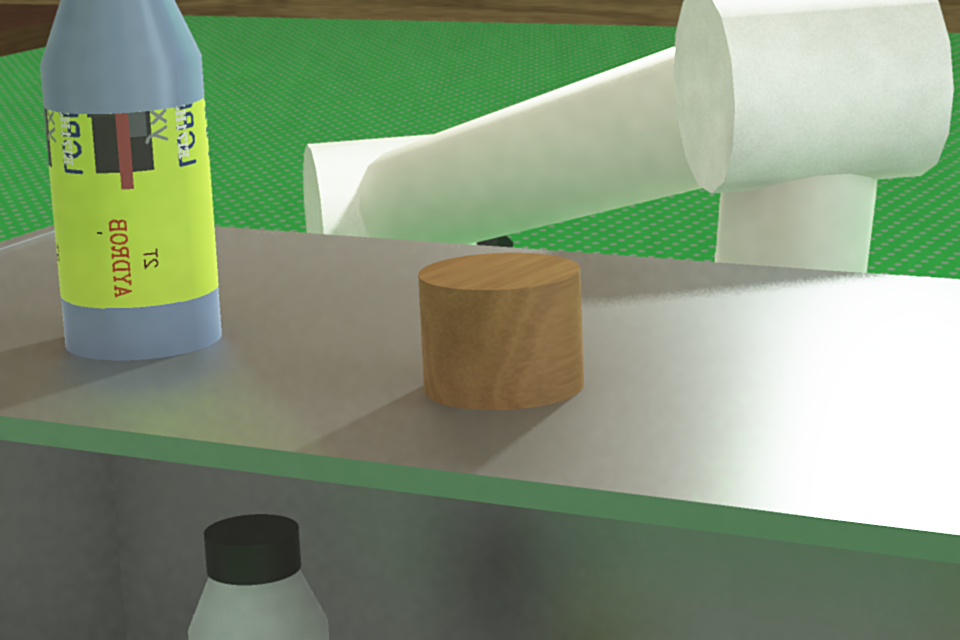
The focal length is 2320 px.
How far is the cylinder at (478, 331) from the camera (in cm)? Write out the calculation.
True size ≈ 4.1 cm
Edges: (421, 334), (581, 328)
Size in pixels = √((581 - 421)² + (334 - 328)²) = 160 px
Distance = focal length · true size / size in pixels = 2320 · 4.1 / 160 = 59.5 cm
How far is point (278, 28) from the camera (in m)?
4.41
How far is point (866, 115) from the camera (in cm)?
76.4
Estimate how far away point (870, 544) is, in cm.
49.4
